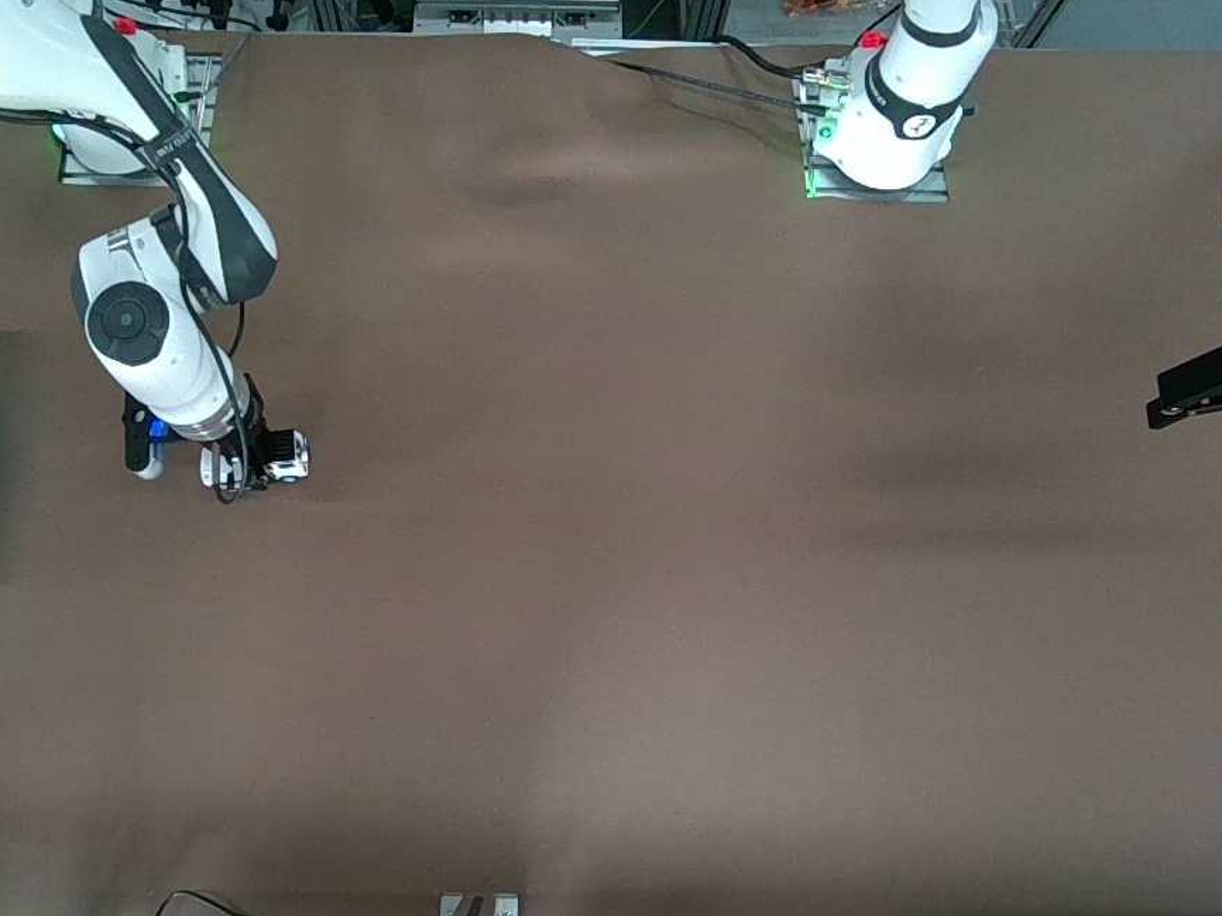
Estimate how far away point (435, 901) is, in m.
0.965
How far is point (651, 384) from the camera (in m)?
1.153
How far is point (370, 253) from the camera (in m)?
1.215
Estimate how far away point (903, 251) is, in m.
1.216
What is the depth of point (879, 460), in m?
1.123
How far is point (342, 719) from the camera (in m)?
1.023
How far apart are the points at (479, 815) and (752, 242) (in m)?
0.807
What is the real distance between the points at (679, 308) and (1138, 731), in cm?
71.4
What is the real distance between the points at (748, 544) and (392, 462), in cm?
43.8
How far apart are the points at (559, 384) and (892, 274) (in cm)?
46.8
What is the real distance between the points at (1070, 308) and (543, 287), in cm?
67.9
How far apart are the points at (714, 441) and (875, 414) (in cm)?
20.4
